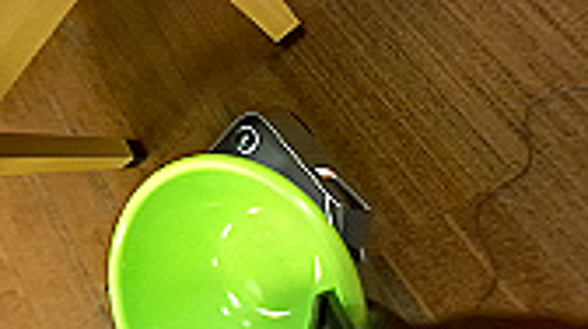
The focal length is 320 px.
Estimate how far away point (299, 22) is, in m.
0.79
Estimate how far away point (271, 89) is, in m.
0.90
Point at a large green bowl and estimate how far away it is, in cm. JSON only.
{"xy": [232, 250], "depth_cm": 18.0}
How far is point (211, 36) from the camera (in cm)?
97.4
